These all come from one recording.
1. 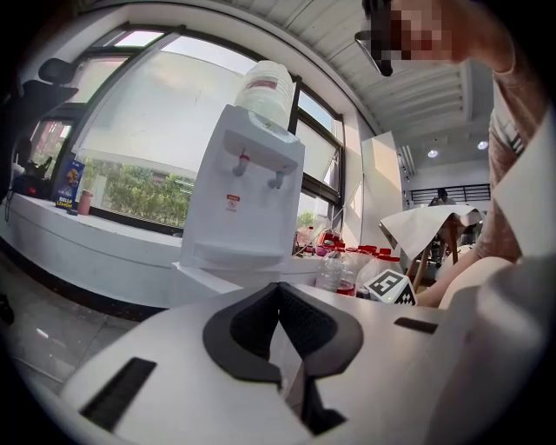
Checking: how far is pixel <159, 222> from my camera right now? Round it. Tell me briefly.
0.6 m or so.
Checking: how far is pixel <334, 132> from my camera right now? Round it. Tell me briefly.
Maybe 1.7 m.
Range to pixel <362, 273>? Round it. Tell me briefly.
About 0.6 m from the camera.
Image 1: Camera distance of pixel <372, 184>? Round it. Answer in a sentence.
I'd say 1.2 m.
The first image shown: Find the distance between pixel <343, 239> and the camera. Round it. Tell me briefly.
Depth: 1.4 m.
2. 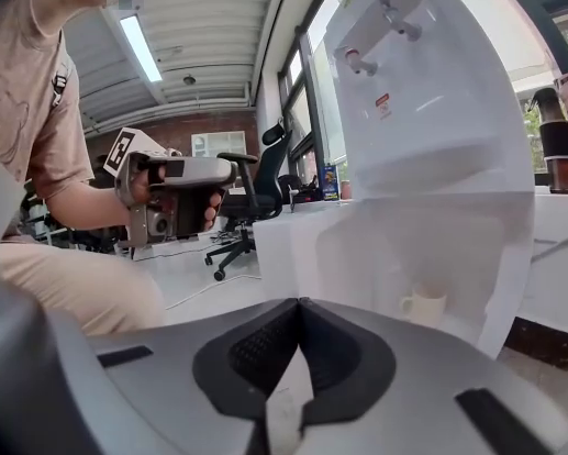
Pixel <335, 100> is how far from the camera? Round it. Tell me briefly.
Roughly 1.2 m.
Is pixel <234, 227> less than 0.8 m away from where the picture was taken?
No.
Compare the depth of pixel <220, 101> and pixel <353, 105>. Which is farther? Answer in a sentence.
Pixel <220, 101> is more distant.
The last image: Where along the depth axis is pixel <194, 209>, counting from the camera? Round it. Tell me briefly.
Maybe 0.2 m.
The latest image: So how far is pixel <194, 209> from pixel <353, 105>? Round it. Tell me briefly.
Looks like 0.4 m.
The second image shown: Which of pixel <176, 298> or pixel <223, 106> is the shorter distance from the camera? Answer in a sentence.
It looks like pixel <176, 298> is nearer.
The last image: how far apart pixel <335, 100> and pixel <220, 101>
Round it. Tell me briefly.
About 2.5 m.
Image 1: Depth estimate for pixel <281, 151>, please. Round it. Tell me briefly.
Looks like 0.4 m.
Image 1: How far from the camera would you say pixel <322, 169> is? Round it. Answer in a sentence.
The depth is 1.5 m.
